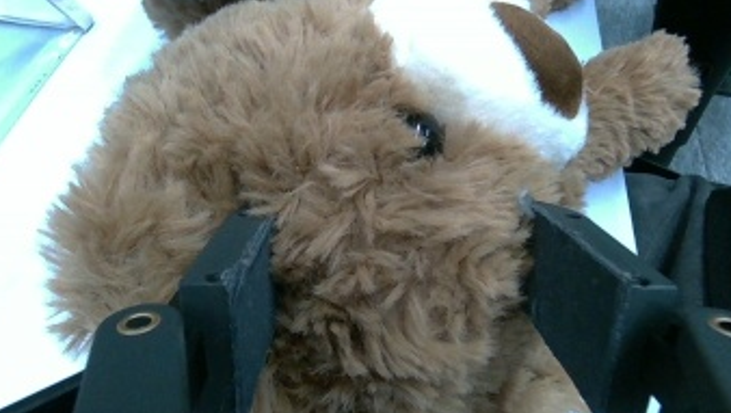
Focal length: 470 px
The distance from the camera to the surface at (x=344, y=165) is 8.3 cm.
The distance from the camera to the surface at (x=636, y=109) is 18.1 cm.
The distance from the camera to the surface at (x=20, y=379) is 16.4 cm.
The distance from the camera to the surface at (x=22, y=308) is 17.8 cm.
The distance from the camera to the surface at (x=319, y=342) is 8.6 cm.
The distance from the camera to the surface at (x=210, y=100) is 8.7 cm.
